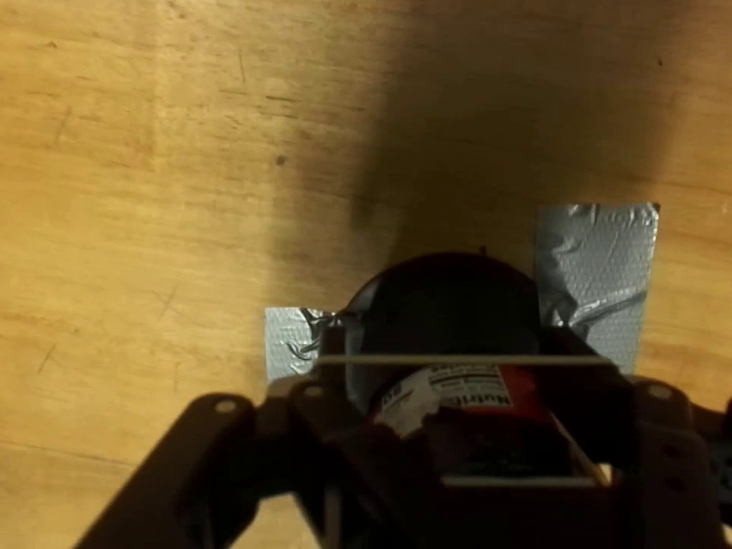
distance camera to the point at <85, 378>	10.5 inches
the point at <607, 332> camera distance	9.9 inches
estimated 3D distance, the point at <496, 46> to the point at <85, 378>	9.3 inches
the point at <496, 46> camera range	8.5 inches
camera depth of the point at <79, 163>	9.2 inches
